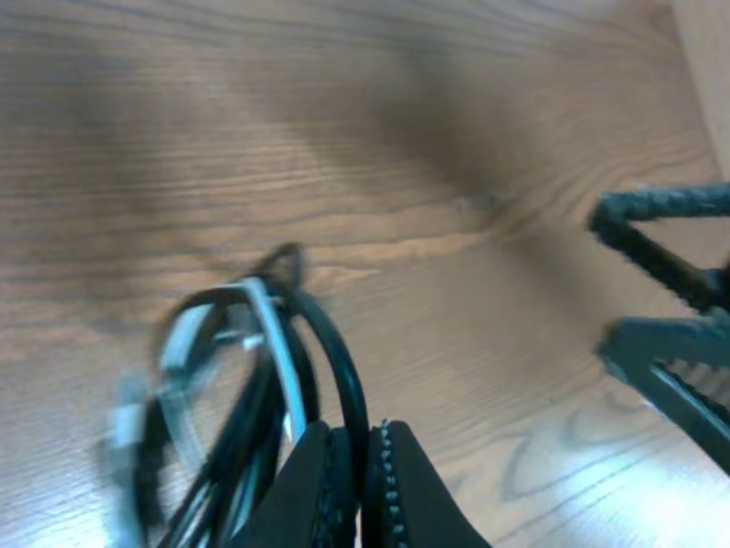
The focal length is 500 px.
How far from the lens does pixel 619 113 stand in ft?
2.050

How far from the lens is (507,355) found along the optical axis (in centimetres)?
45.6

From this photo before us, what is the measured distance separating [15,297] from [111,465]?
10.9 centimetres

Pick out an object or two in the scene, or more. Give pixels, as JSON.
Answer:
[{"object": "coil", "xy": [250, 379]}]

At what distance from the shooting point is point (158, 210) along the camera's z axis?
31.9cm

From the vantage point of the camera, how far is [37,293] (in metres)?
0.277

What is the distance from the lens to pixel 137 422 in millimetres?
292

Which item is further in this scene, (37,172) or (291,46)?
(291,46)

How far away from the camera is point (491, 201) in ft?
1.574

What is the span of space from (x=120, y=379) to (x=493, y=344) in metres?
0.306

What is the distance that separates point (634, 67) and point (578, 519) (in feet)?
1.872

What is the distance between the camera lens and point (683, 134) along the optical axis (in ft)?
2.308

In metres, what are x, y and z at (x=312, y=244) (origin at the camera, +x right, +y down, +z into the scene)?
(-0.040, -0.022, 0.373)

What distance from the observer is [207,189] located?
13.31 inches

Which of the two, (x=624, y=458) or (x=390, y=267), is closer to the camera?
(x=390, y=267)

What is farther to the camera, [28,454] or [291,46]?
[291,46]

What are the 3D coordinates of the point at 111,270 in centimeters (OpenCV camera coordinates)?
(-15.5, -0.2, 29.9)

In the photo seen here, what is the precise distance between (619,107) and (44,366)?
0.669 m
